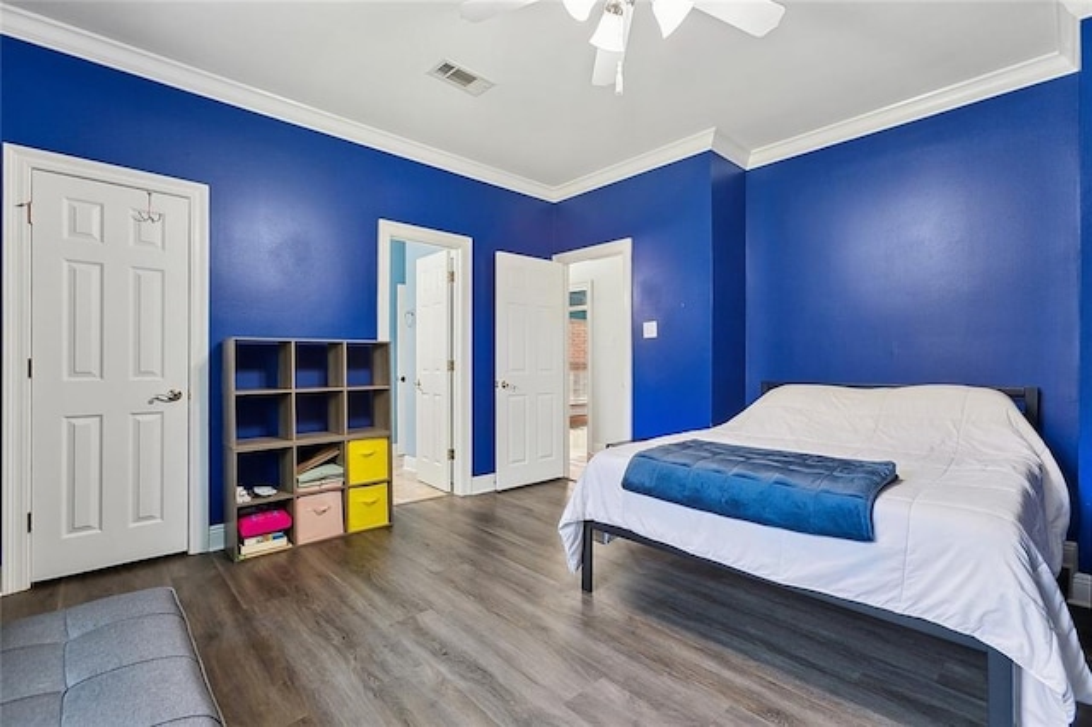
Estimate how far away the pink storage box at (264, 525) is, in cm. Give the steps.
Endpoints: (237, 528), (292, 517)
Actual span ≈ 32.4 cm
Span in pixels = √((292 − 237)² + (528 − 517)²) = 56 px
Focal length ≈ 520 px
Depth = focal length × actual span ÷ span in pixels = 520 × 32.4 ÷ 56 = 300.9 cm
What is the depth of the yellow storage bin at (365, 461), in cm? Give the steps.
Endpoints: (367, 438), (367, 483)
Actual span ≈ 30.6 cm
Span in pixels = 483 − 438 = 45 px
Depth = focal length × actual span ÷ span in pixels = 520 × 30.6 ÷ 45 = 353.6 cm
